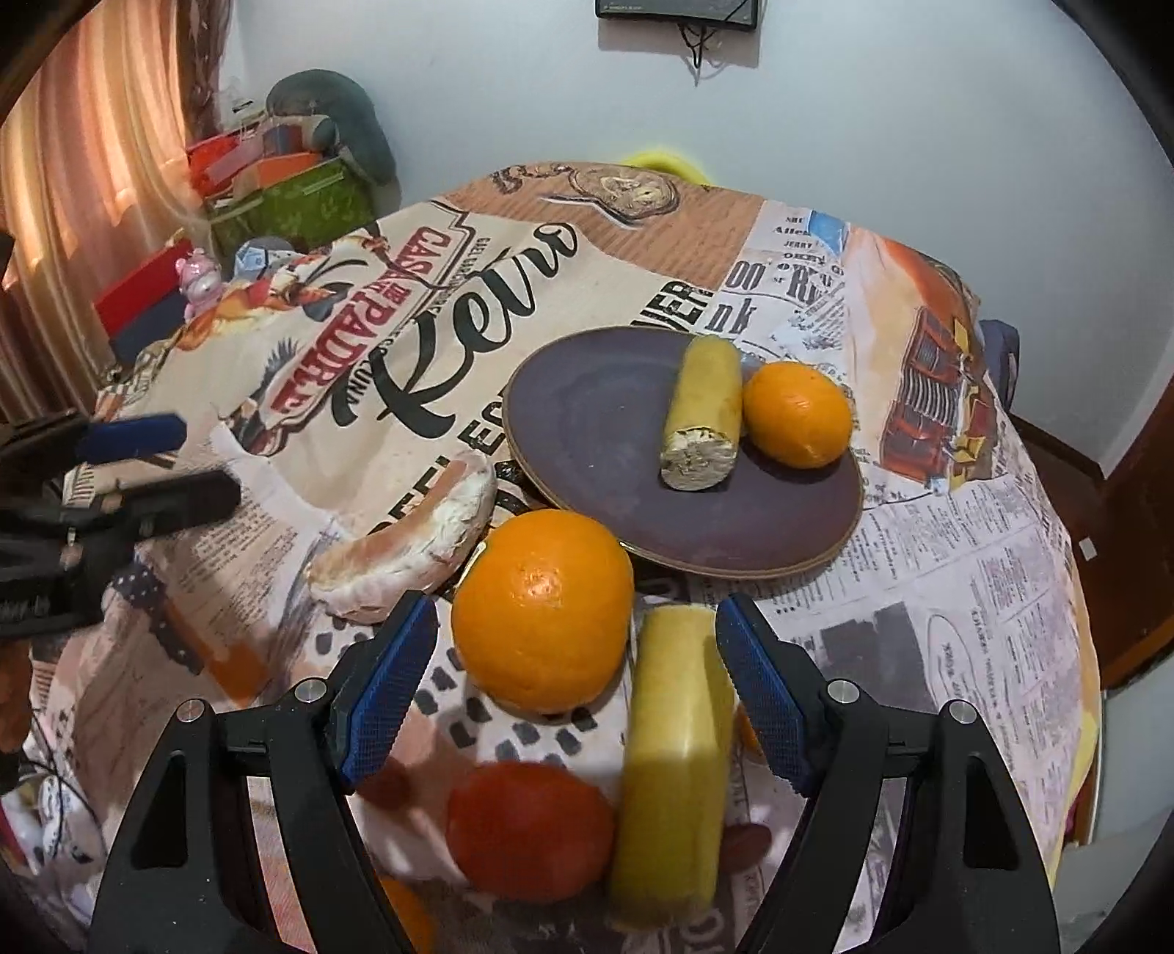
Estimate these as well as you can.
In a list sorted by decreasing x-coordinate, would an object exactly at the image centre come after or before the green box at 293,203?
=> Before
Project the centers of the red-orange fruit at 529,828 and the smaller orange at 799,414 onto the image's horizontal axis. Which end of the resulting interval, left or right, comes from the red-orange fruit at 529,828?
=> Left
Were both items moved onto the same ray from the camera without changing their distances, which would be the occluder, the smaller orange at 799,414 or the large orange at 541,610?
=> The large orange
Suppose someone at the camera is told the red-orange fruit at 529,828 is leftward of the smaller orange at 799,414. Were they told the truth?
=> Yes
